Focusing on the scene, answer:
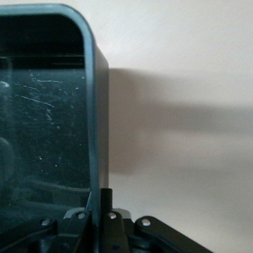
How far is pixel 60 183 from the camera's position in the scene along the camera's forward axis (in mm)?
221

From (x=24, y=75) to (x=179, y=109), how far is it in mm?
168

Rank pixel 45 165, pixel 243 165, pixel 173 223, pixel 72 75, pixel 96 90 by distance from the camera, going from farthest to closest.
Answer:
pixel 173 223, pixel 243 165, pixel 45 165, pixel 72 75, pixel 96 90

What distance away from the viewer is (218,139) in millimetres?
236

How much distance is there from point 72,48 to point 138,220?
134 millimetres

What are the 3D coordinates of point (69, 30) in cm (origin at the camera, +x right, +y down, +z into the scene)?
(-3.0, -5.0, 10.5)

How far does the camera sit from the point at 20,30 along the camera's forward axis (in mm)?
108

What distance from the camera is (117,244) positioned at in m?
0.088

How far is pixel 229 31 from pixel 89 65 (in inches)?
7.26

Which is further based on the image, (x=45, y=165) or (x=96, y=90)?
(x=45, y=165)

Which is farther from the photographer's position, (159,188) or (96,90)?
(159,188)

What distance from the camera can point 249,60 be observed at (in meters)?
0.212

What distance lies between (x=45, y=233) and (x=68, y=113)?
0.123 metres

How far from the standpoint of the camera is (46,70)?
194mm

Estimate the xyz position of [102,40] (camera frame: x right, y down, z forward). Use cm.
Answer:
(-2.6, -9.7, 22.7)

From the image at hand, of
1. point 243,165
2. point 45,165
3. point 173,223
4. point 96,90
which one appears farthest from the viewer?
point 173,223

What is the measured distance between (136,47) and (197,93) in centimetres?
8.4

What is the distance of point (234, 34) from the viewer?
0.208 meters

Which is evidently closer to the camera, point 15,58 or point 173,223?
point 15,58

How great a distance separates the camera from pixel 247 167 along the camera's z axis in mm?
239

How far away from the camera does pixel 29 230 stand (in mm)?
100

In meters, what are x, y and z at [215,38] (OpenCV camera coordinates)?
(0.091, -0.089, 0.211)

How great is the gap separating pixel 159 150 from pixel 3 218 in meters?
0.208
